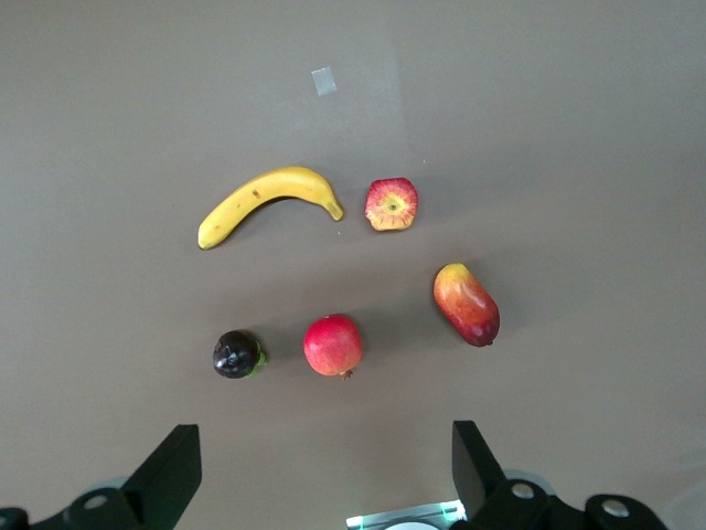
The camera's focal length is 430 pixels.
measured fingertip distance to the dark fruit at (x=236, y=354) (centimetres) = 41.7
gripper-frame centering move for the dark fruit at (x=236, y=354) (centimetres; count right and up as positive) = -14.5, -8.2
